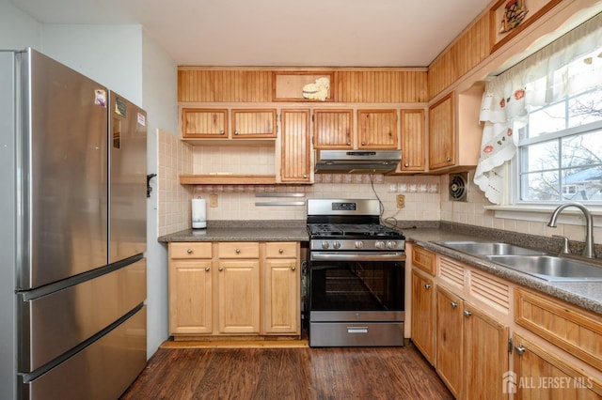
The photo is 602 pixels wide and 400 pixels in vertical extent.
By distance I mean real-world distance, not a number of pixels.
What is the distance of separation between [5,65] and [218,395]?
2.00m

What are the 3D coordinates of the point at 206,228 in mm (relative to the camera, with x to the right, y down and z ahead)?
(-975, 296, 2686)

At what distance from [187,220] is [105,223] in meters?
1.19

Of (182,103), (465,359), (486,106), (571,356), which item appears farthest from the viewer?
(182,103)

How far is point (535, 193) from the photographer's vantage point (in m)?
1.81

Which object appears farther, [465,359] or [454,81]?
[454,81]

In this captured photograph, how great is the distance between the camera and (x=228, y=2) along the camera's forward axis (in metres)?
1.69

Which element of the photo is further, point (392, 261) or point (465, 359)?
point (392, 261)

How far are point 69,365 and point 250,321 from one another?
1.19 m

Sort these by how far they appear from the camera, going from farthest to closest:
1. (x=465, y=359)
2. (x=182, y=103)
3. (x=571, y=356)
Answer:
(x=182, y=103), (x=465, y=359), (x=571, y=356)

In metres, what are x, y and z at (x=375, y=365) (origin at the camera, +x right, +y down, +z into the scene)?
(0.55, 1.23, 1.93)

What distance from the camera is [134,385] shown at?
173 cm

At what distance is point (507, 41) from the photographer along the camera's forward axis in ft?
5.18

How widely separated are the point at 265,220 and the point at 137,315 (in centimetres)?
138

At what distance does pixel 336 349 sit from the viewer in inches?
84.0

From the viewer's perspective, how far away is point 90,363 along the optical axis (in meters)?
1.36

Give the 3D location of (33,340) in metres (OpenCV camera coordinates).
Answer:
(-1.12, 0.59, 1.09)

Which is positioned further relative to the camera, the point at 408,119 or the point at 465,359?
the point at 408,119

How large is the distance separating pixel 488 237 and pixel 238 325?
2153 millimetres

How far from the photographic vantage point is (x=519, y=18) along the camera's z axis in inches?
58.2

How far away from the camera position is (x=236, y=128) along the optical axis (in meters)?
2.50

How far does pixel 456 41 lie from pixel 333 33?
992mm

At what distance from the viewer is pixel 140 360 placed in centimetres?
181
